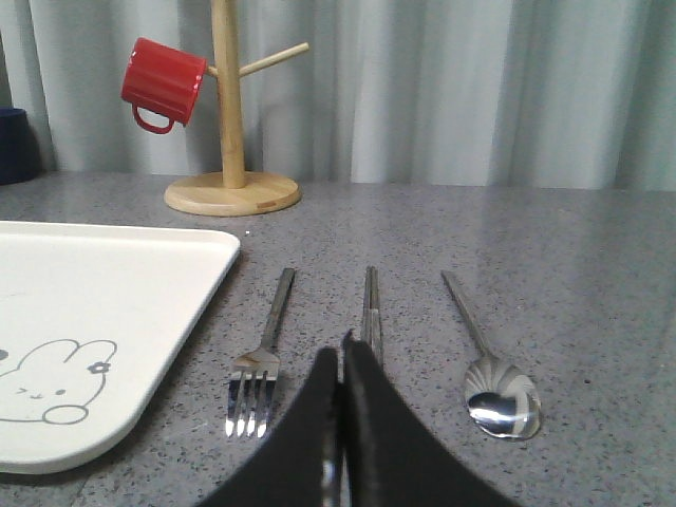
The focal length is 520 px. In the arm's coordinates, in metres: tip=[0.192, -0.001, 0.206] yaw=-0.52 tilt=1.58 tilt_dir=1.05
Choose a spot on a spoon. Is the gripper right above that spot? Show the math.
Spoon: at (494, 370)
Going straight down, the gripper lands: below the picture
Offset right in the picture ≈ 0.086 m
Offset up in the picture ≈ 0.152 m
Picture right, in the arm's axes = (cos(yaw), sin(yaw)) = (cos(-0.52), sin(-0.52)) = (0.868, -0.497)
Picture up, in the arm's axes = (-sin(yaw), cos(yaw)) = (0.497, 0.868)
Move = offset right * picture right + offset up * picture up = 0.086 * (0.868, -0.497) + 0.152 * (0.497, 0.868) = (0.150, 0.089) m
New position = tip + move = (0.192, -0.001) + (0.150, 0.089) = (0.342, 0.088) m
Length of the move = sqrt(0.150^2 + 0.089^2) = 0.174 m
Lined up (within 0.02 m)? 0.174 >= 0.02, so no
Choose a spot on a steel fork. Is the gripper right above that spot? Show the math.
Steel fork: at (263, 354)
Going straight down, the gripper lands: below the picture
Offset right in the picture ≈ -0.041 m
Offset up in the picture ≈ 0.140 m
Picture right, in the arm's axes = (cos(yaw), sin(yaw)) = (cos(-0.52), sin(-0.52)) = (0.868, -0.497)
Picture up, in the arm's axes = (-sin(yaw), cos(yaw)) = (0.497, 0.868)
Move = offset right * picture right + offset up * picture up = -0.041 * (0.868, -0.497) + 0.140 * (0.497, 0.868) = (0.034, 0.142) m
New position = tip + move = (0.192, -0.001) + (0.034, 0.142) = (0.226, 0.141) m
Length of the move = sqrt(0.034^2 + 0.142^2) = 0.146 m
Lined up (within 0.02 m)? 0.146 >= 0.02, so no
